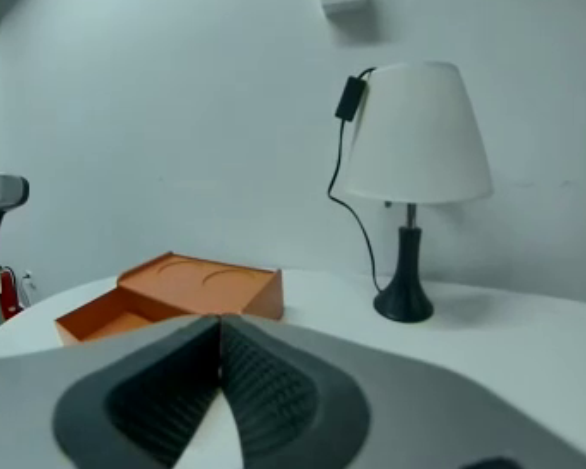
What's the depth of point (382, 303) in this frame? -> 443 millimetres
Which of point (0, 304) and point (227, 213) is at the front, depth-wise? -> point (227, 213)
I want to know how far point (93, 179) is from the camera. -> 704 millimetres
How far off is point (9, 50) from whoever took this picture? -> 669 millimetres
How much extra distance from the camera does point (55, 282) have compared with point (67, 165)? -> 239 millimetres
